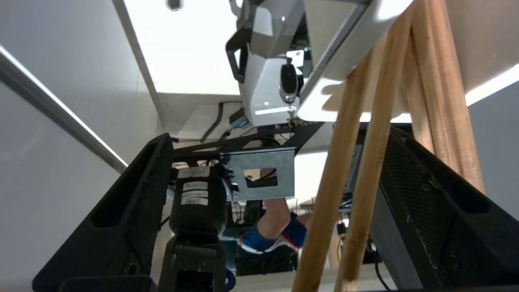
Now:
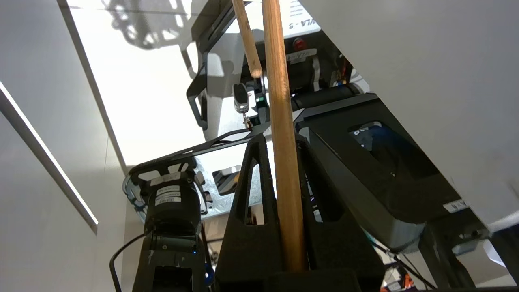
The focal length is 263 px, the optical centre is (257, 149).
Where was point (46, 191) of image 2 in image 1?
[77, 160]
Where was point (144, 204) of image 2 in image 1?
[171, 187]
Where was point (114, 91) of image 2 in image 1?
[143, 19]
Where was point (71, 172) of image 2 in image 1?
[101, 128]
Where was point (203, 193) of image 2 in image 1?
[231, 186]
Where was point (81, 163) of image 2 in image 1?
[111, 113]
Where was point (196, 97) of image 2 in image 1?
[235, 51]
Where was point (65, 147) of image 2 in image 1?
[92, 103]
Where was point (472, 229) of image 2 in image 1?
out of view
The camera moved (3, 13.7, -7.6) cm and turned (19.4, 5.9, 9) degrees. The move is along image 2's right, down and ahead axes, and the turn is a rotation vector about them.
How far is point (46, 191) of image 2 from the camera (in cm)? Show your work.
Same point in image 1: (77, 160)
Lens distortion: small
Corrected for the turn = (77, 160) rotated by (-19.4, -5.9, -9) degrees = (25, 297)
Disparity in y = 297 - 191 = 106 px
Pixels from centre = 297 - 149 = 148 px
Depth = (focal length * move down - pixels from centre * move ahead) / disparity = (263 * 13.7 - 148 * (-7.6)) / 106 = (3603.1 - (-1124.8)) / 106 = 4727.9 / 106 = 44.6 cm
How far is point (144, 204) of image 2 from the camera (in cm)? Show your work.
Same point in image 1: (171, 187)
Lens distortion: small
Corrected for the turn = (171, 187) rotated by (-19.4, -5.9, -9) degrees = (142, 309)
Disparity in y = 309 - 204 = 105 px
Pixels from centre = 309 - 149 = 160 px
Depth = (focal length * move down - pixels from centre * move ahead) / disparity = (263 * 13.7 - 160 * (-7.6)) / 105 = (3603.1 - (-1216)) / 105 = 4819.1 / 105 = 45.9 cm
